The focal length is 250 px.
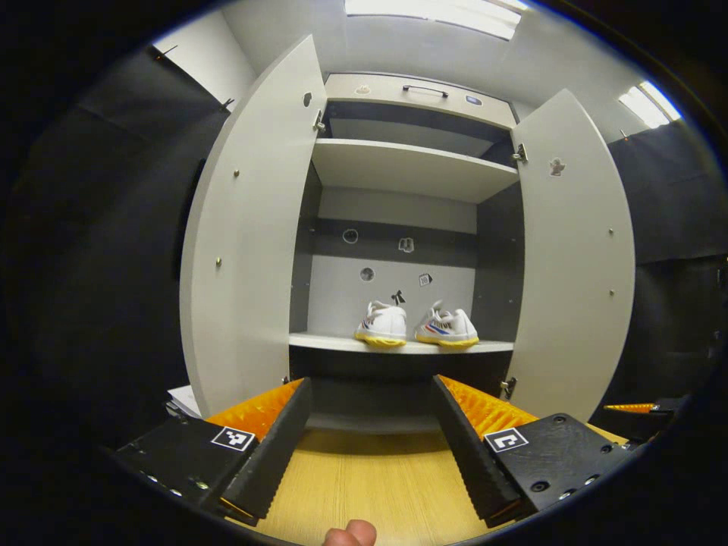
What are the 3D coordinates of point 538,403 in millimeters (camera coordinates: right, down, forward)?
(295, 257, 276)

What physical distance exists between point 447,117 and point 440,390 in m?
0.645

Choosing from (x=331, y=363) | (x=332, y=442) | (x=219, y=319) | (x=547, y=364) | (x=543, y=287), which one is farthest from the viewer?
(x=331, y=363)

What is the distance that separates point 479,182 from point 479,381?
569mm

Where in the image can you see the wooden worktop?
(367,485)

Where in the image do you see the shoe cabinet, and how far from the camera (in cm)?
(420, 171), 51.7 cm

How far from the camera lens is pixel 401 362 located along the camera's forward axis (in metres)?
0.617

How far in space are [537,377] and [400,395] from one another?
1.119 feet

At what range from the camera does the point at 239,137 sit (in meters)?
0.175

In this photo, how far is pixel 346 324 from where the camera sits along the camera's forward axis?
2.192 feet

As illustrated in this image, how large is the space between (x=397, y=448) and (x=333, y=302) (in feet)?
1.563

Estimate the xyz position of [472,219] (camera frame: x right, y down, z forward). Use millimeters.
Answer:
(326, -185, 663)

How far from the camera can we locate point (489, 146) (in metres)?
0.547

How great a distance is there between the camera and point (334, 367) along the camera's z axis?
2.029 ft

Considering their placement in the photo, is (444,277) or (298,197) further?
(444,277)

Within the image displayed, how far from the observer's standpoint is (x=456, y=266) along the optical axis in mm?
665

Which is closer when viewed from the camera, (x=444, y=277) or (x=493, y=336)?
(x=493, y=336)

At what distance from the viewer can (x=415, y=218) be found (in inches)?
26.20

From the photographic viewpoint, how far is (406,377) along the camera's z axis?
61.6cm
